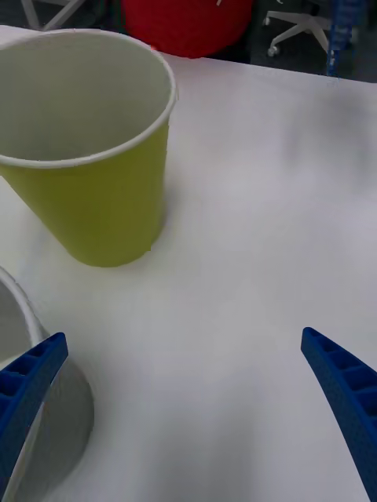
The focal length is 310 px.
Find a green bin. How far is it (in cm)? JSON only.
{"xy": [102, 187], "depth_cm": 27.9}
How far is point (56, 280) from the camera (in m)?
0.437
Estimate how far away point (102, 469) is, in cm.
33.1
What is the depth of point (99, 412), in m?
0.358
